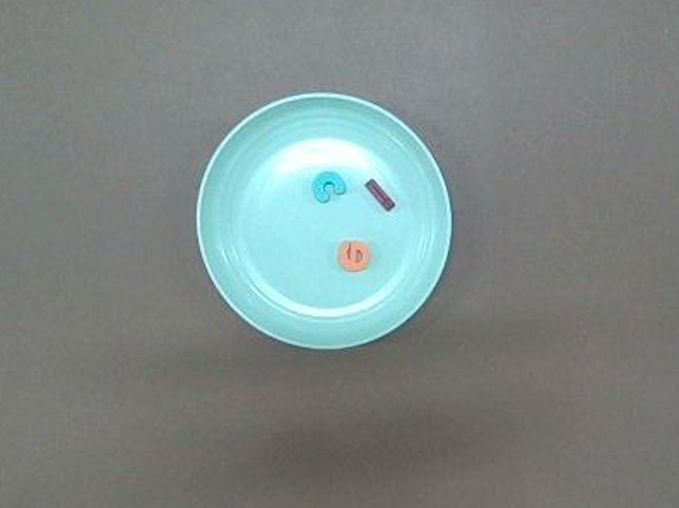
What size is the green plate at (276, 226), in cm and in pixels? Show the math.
Real size ≈ 19.6 cm
Opposite edges: (324, 94), (324, 348)
Apparent size = 348 − 94 = 254 px
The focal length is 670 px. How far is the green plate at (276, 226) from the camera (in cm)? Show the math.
Distance from the camera = focal length × real size / apparent size = 670 × 19.6 / 254 = 51.7 cm
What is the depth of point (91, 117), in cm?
51.3
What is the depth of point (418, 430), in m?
0.582
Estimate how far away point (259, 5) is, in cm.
50.1
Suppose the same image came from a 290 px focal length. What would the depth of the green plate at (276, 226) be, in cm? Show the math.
Distance from the camera = focal length × real size / apparent size = 290 × 19.6 / 254 = 22.4 cm
